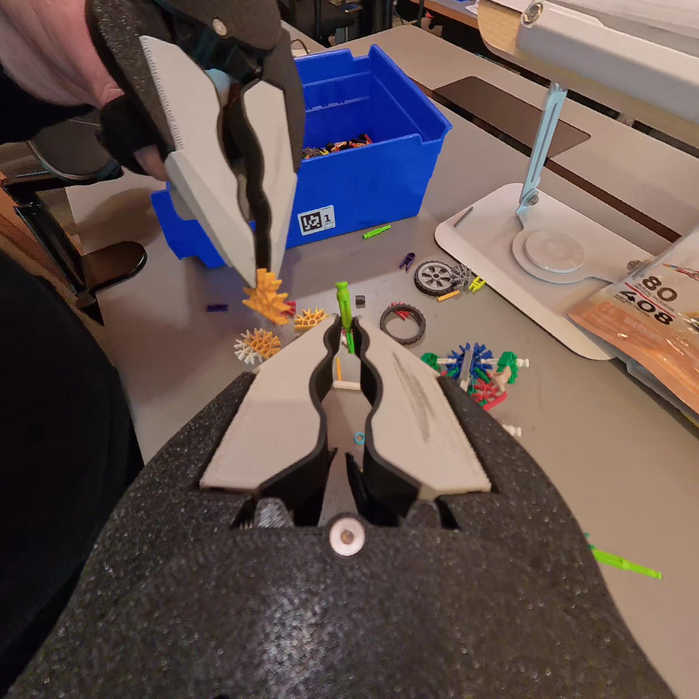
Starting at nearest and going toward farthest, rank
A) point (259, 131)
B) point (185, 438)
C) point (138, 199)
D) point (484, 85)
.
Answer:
point (185, 438) → point (259, 131) → point (138, 199) → point (484, 85)

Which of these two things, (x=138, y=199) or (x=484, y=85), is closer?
(x=138, y=199)

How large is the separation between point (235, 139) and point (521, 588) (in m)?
0.20

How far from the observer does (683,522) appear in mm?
211

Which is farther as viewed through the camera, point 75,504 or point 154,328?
point 154,328

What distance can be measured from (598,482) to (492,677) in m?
0.26

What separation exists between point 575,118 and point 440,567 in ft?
2.19

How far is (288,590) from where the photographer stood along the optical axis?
45 mm

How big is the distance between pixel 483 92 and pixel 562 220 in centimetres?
33.4

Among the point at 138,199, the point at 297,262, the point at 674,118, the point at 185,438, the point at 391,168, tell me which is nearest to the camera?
the point at 185,438

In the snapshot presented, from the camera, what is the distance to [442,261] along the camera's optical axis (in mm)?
336

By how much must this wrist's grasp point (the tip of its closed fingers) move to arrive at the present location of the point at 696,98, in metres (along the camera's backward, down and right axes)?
(-0.006, -0.120, 0.187)

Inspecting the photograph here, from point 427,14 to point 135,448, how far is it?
311.0cm

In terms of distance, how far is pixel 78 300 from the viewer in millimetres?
364

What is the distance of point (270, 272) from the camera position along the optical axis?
0.15 meters

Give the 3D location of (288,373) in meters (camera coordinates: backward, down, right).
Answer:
(-0.095, 0.008, -0.020)

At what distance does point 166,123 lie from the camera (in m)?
0.12

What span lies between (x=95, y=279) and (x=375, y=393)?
0.39 meters

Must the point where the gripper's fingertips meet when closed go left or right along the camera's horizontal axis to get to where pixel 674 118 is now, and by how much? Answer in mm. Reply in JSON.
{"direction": "right", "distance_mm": 191}

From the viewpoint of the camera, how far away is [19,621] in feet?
0.51

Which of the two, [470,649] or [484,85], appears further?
[484,85]

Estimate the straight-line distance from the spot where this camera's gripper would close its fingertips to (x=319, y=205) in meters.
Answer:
0.21

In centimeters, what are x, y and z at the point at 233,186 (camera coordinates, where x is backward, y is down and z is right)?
(-13.8, -7.7, -5.4)

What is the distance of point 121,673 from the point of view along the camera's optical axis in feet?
0.12

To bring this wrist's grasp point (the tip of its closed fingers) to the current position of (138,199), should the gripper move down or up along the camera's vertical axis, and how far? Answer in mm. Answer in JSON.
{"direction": "up", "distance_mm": 193}

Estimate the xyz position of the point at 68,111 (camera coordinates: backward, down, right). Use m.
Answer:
(-0.204, -0.166, -0.196)

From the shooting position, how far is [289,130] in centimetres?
15.9
